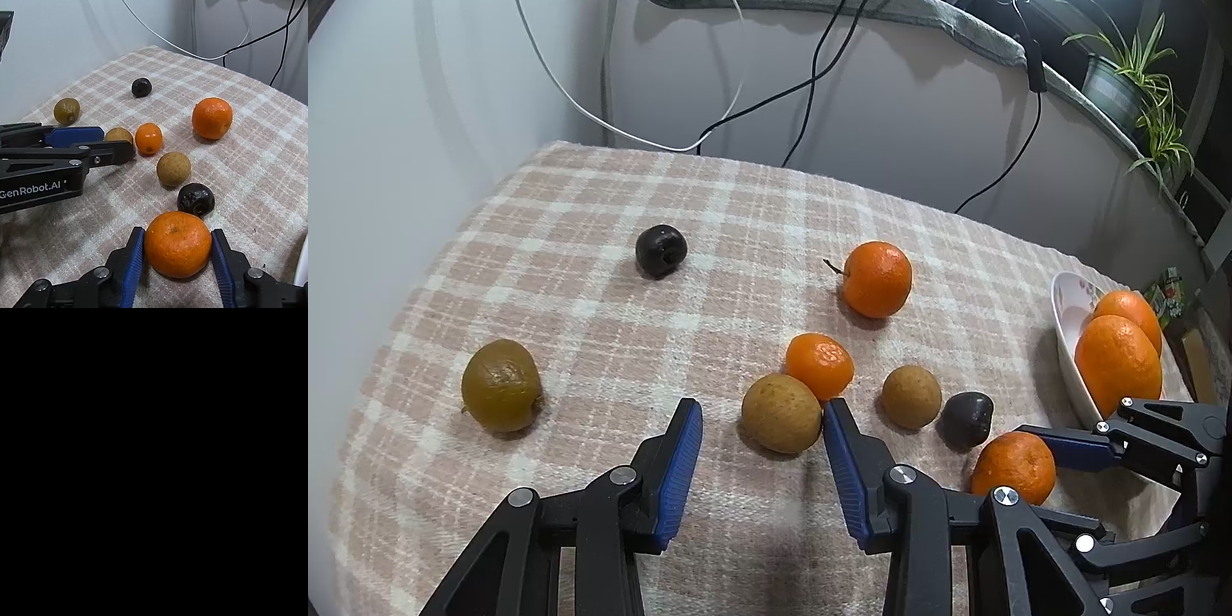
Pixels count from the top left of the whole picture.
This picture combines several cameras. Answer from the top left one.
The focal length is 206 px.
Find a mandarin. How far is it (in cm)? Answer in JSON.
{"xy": [178, 244], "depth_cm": 10.1}
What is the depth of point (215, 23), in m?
0.353
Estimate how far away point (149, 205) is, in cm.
15.0
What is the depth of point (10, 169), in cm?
7.9
